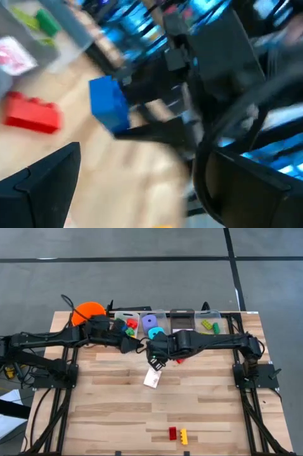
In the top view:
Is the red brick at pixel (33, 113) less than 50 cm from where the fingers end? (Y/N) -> Y
